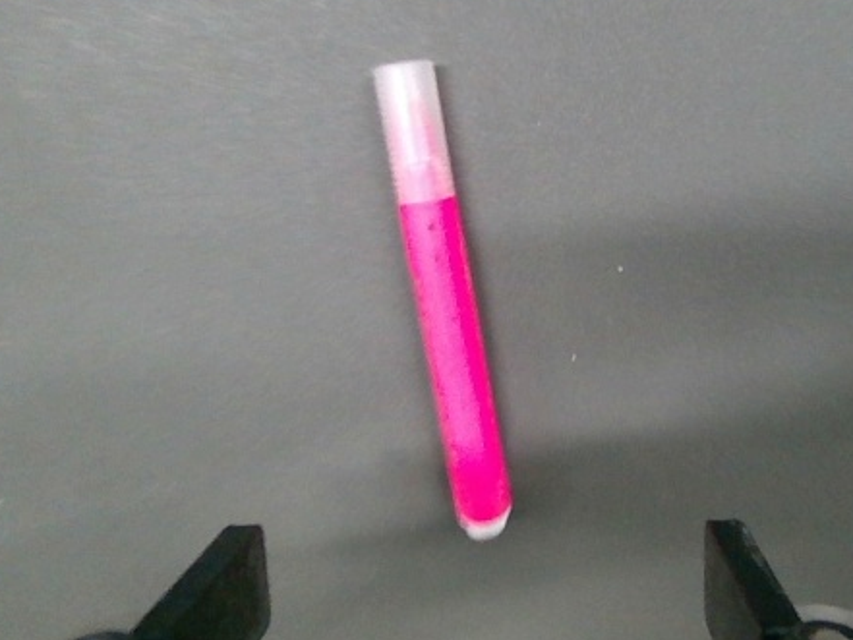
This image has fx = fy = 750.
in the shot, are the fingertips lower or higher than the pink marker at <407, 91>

Lower

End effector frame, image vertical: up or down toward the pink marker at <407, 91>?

Up

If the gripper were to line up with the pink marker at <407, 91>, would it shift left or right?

Left

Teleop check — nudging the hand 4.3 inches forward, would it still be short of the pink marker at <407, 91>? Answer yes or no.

No

